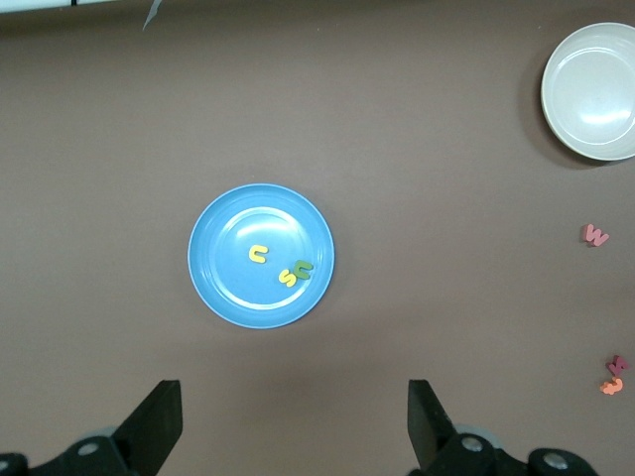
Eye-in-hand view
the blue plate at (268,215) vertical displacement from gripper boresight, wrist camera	2.6 in up.
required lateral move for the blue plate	Left.
